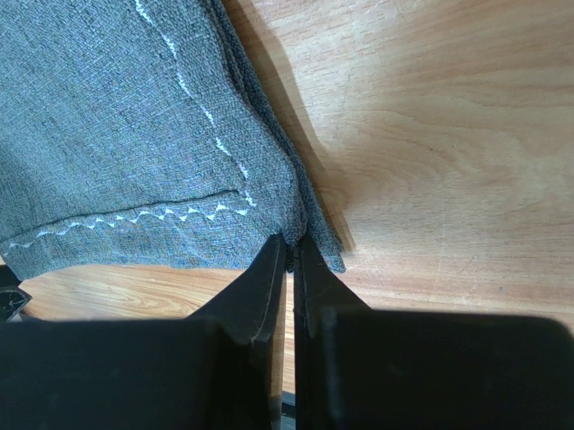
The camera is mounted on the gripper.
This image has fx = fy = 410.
would 5.2 inches of forward travel leave the gripper short of the cloth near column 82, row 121 -> No
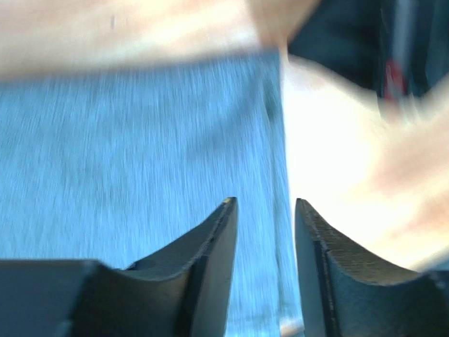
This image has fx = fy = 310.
would 3.1 inches of forward travel leave the gripper short of the cloth near column 103, row 157 -> No
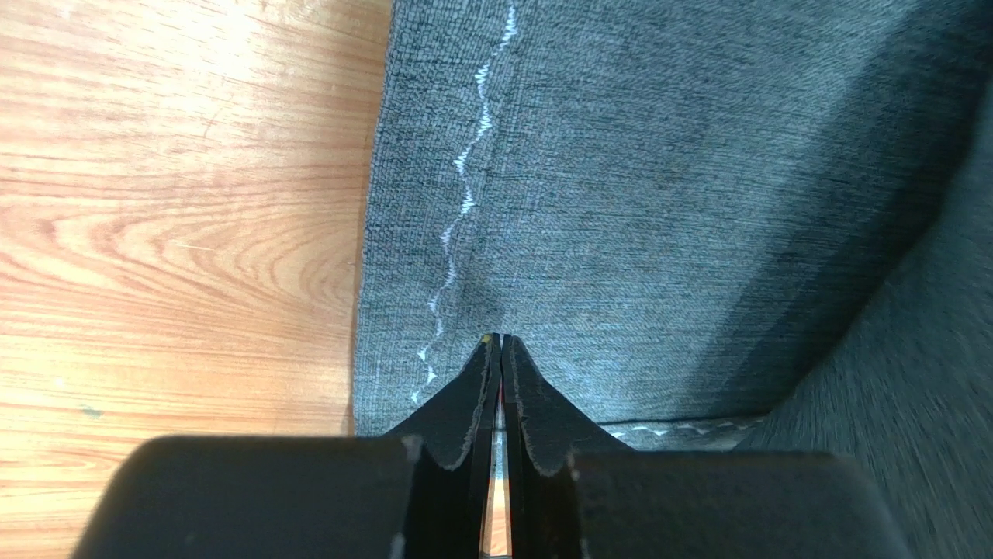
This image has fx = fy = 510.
would 0.5 inches of forward travel leave the gripper short of the cloth near column 663, row 165 -> Yes
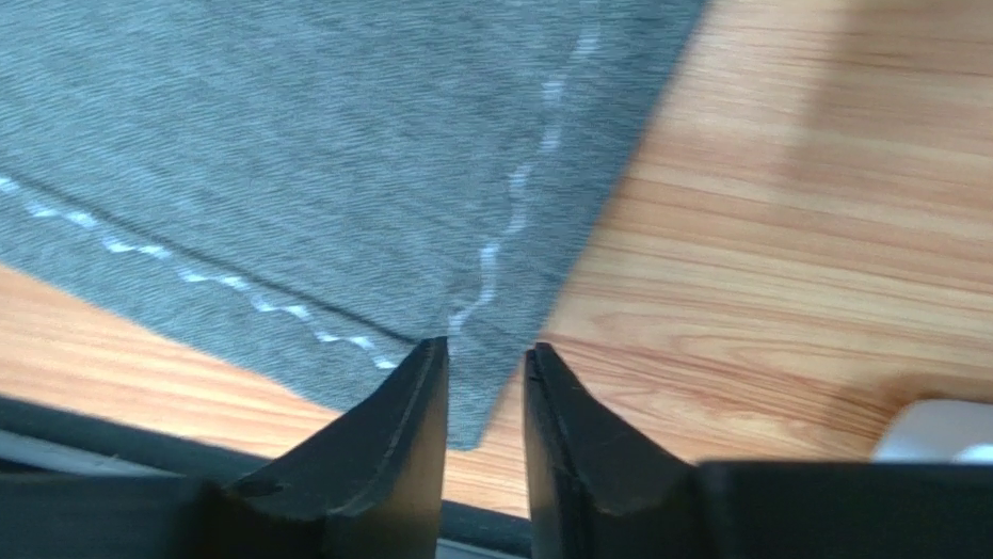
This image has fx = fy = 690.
would 4.6 inches of forward travel leave the gripper short of the dark grey napkin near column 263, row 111 -> No
